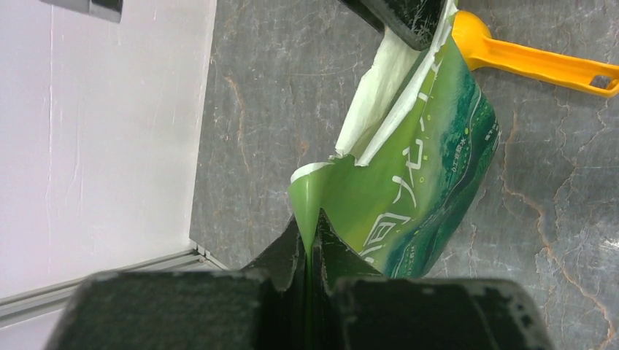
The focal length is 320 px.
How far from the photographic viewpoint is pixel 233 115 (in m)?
0.57

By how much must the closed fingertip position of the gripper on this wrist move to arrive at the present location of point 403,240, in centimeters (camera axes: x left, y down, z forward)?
(-6.3, 2.7, 6.9)

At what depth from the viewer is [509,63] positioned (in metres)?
0.30

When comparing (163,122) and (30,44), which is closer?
(30,44)

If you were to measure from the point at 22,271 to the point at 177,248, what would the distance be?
0.25 m

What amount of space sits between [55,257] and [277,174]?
0.39 m

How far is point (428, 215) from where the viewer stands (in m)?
0.23

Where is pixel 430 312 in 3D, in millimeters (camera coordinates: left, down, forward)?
(-12, 14, 31)

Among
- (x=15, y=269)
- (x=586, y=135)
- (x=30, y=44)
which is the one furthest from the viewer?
(x=15, y=269)

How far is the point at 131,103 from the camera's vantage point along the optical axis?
1.745ft

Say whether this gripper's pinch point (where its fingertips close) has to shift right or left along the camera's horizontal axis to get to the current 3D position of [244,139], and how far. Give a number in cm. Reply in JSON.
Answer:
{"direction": "left", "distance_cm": 12.2}

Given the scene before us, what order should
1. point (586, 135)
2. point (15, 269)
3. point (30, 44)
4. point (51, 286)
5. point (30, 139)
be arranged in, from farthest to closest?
point (51, 286) > point (15, 269) > point (30, 139) > point (30, 44) > point (586, 135)

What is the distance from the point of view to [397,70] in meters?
0.16

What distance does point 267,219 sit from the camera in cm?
53.0

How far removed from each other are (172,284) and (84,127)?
1.909ft

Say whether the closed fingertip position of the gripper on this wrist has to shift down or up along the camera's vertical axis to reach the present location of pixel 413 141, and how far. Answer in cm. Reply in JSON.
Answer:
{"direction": "up", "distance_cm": 3.9}

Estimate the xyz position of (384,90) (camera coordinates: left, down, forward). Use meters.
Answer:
(-0.035, -0.043, 0.160)

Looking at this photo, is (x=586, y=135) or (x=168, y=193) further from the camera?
(x=168, y=193)

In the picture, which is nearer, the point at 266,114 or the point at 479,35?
the point at 479,35

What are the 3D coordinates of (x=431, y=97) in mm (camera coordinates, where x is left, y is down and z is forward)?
(-70, -48, 190)

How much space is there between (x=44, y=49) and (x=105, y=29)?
8.5 centimetres

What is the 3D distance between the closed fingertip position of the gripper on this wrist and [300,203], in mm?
27

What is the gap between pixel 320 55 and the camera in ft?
1.47

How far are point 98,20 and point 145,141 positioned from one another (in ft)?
0.65

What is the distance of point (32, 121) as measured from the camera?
1.456 ft

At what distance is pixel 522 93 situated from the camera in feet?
1.01

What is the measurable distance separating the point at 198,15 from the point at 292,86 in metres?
0.26
